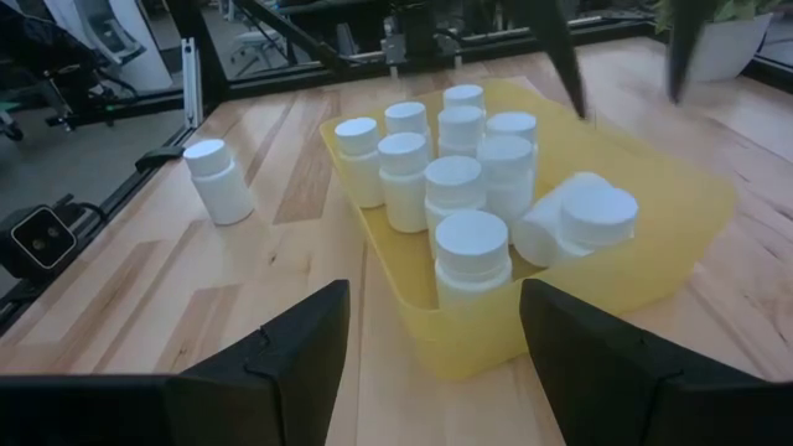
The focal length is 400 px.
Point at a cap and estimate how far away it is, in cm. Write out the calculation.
Pixel: (356, 131)
Endpoints: (339, 141), (377, 131)
Size in the image = sqrt((377 - 339)^2 + (141 - 131)^2) = 39 px
Physical size: about 3.2 cm
Depth = focal length * physical size / size in the image = 400 * 3.2 / 39 = 32.8 cm
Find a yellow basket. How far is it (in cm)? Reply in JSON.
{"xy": [468, 335], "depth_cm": 19.0}
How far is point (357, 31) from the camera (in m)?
1.221
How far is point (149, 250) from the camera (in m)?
0.360
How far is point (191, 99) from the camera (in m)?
0.637
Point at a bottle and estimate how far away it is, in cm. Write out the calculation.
Pixel: (403, 146)
Endpoints: (402, 133), (407, 232)
Size in the image = sqrt((407 - 402)^2 + (232 - 133)^2) = 99 px
Physical size: about 7.6 cm
Depth = focal length * physical size / size in the image = 400 * 7.6 / 99 = 30.7 cm
